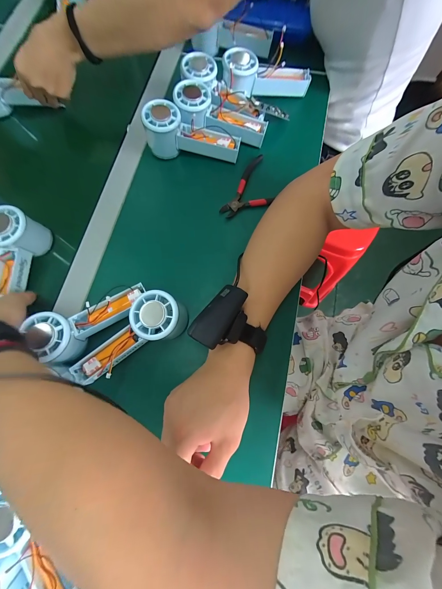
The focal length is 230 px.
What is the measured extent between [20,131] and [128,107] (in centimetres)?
23.5

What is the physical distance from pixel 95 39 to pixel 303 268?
491 millimetres

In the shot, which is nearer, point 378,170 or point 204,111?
point 378,170

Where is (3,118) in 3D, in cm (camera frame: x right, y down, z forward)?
(-41.0, -33.2, 43.8)

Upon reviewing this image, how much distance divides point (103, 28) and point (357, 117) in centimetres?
44.7

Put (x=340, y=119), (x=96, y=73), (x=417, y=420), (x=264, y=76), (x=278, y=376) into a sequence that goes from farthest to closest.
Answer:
(x=340, y=119) > (x=264, y=76) > (x=96, y=73) > (x=278, y=376) > (x=417, y=420)

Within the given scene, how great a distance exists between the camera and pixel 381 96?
410 millimetres

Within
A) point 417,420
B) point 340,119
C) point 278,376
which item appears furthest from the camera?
point 340,119

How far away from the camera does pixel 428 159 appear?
199 millimetres

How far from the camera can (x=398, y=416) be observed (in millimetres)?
234

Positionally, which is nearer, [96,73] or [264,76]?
[96,73]

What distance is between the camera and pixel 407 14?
31.2cm

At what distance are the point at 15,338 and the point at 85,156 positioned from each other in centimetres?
47.9

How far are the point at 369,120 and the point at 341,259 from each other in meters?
0.365

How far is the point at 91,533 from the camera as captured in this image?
104 mm

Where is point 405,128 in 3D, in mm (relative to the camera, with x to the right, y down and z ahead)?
(172, -155, 216)

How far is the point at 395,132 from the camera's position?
221 mm

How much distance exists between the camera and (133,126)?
0.406m

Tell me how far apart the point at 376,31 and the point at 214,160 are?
28.7cm

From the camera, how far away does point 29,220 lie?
0.332 meters

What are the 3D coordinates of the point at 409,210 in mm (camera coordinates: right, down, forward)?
(186, -83, 228)

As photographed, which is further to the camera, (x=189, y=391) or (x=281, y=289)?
(x=281, y=289)

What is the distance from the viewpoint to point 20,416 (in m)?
0.145
